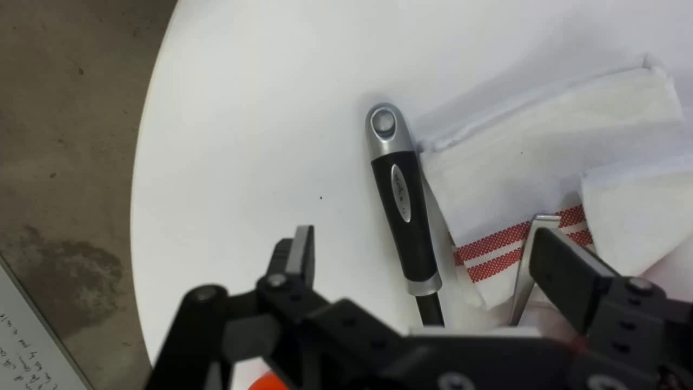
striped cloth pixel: (520, 157)
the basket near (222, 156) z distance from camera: no basket in view
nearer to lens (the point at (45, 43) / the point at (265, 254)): the point at (265, 254)
